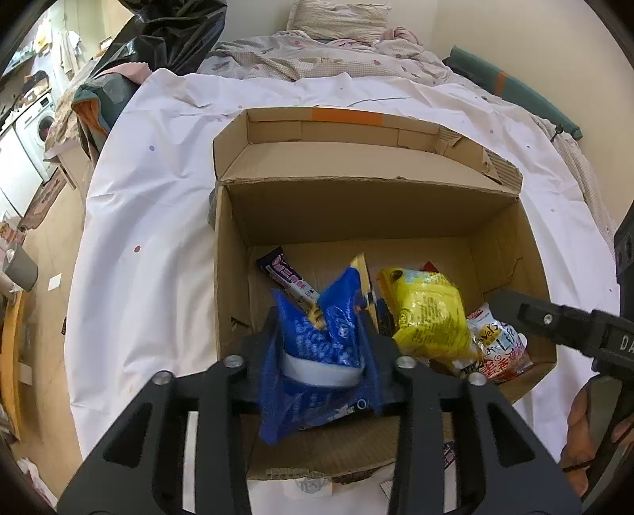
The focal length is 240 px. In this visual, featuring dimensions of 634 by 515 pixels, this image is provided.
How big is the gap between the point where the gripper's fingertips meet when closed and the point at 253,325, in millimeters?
104

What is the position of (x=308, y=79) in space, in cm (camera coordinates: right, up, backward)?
(-2.9, 53.0, -60.4)

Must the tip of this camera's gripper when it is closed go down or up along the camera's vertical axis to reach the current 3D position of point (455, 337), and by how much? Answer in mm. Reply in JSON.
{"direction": "down", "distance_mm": 26}

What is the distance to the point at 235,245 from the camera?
179 mm

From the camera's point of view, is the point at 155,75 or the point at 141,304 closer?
the point at 141,304

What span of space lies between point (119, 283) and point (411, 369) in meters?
0.31

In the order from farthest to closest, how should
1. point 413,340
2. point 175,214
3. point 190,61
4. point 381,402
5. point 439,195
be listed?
point 190,61 > point 175,214 > point 439,195 > point 413,340 > point 381,402

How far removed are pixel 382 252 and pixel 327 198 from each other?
0.349 feet

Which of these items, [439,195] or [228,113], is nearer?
[439,195]

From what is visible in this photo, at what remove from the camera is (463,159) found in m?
0.27

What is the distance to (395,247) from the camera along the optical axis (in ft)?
0.84

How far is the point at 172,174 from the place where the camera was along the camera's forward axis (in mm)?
315

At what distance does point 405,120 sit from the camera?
11.77 inches

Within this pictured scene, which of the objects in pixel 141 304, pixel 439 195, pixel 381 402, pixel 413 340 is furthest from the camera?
pixel 141 304

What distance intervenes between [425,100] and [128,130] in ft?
2.39

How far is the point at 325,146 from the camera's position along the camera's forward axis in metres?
0.25

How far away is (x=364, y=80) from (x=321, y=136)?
521mm

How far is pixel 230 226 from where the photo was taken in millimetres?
163

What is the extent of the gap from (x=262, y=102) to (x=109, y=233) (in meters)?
0.46

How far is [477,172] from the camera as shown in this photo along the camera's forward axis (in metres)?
0.23

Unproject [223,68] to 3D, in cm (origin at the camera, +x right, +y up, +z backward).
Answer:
(-30.2, 59.2, -56.8)

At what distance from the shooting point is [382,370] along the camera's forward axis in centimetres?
7.4

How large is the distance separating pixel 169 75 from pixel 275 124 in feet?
1.02

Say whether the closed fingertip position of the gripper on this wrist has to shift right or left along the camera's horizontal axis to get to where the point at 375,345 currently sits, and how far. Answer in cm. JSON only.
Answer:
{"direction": "right", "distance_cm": 2.2}

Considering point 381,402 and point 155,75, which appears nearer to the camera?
point 381,402

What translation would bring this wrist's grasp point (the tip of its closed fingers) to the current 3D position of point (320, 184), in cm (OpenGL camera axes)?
(0.2, 8.1, -2.8)

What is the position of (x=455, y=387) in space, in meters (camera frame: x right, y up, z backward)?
(0.047, -0.046, -0.065)
